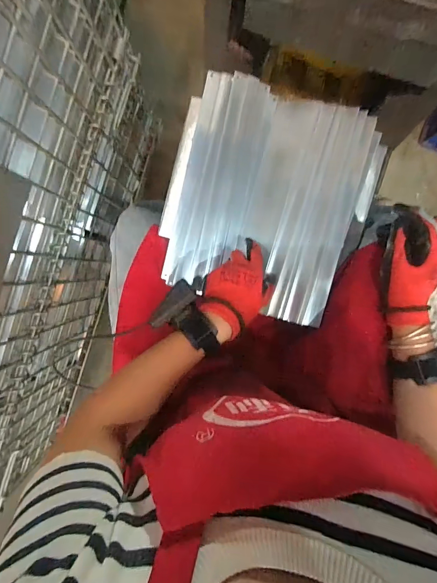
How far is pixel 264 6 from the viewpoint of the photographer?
468 mm

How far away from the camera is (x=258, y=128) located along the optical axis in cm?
53.8

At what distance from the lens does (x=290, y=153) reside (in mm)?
530

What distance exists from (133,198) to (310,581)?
0.917m

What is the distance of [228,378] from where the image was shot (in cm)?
42.6

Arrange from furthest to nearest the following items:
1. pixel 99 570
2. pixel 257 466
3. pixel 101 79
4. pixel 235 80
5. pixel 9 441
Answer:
pixel 9 441, pixel 101 79, pixel 235 80, pixel 257 466, pixel 99 570

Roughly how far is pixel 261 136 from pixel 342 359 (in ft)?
1.183

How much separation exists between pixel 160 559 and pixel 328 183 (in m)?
0.497

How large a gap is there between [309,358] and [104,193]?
0.558 m

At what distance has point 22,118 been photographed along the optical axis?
0.423 metres

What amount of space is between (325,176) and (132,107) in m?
0.461

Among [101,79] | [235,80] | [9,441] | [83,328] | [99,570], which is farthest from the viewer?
[83,328]

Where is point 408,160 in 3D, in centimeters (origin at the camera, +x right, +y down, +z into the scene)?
(60.1, -41.4, 108.4)

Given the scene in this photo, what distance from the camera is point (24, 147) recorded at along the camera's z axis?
17.37 inches

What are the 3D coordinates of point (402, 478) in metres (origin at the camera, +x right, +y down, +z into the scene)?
(0.133, 0.135, 0.246)

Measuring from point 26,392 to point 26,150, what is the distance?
48.7 centimetres

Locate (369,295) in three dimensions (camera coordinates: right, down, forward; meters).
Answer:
(0.212, 0.005, 0.479)

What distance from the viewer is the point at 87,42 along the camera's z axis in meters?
0.500

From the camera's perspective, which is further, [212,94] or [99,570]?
[212,94]

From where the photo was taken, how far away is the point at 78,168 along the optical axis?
0.599m

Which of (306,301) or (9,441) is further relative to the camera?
(9,441)

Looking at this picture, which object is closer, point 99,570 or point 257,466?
point 99,570

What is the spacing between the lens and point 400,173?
110.8cm
